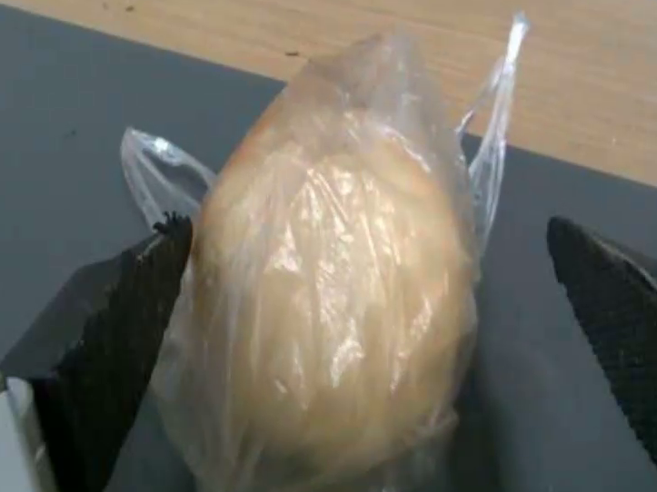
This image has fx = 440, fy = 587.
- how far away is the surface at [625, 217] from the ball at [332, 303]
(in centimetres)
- Roughly 16.2cm.
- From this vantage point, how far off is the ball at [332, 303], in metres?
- That's 0.094m.
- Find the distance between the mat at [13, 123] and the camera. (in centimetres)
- Roughly 18.4cm.
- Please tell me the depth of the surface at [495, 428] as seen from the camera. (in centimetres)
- Roughly 13.0cm.
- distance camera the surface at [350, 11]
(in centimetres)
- Somewhere near 27.7cm.
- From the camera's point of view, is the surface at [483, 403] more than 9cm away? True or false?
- true
